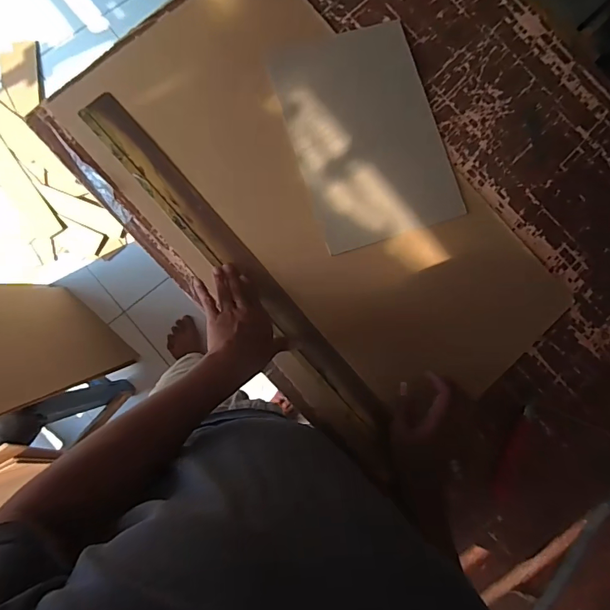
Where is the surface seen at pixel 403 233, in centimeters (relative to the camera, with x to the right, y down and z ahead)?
(15.5, -11.3, 68.1)

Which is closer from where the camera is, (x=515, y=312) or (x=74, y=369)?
(x=515, y=312)

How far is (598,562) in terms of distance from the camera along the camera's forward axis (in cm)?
67.0

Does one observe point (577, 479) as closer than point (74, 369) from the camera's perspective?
Yes

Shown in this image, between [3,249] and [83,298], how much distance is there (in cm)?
31.7

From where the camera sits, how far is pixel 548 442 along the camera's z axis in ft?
2.239

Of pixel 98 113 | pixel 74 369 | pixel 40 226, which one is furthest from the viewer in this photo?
pixel 40 226

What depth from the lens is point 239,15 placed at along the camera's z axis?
27.36 inches

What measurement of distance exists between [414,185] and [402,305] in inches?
7.66

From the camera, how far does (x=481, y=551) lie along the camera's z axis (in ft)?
2.158

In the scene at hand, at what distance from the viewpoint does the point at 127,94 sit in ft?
2.205

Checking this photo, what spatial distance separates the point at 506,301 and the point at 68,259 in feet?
4.675

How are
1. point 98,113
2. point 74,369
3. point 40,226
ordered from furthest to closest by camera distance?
1. point 40,226
2. point 74,369
3. point 98,113

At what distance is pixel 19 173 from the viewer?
1518 millimetres

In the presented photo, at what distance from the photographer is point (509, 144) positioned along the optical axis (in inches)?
28.98

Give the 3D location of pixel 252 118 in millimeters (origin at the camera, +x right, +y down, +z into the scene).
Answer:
(-83, -298, 690)

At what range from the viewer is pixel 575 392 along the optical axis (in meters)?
0.688

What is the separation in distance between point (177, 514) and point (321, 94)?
0.639 metres

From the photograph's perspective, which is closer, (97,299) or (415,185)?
(415,185)

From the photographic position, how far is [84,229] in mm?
1523

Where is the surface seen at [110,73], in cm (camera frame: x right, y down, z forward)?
(-30.1, -35.8, 66.9)

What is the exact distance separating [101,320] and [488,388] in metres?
1.303

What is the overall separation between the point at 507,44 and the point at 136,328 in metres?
1.348
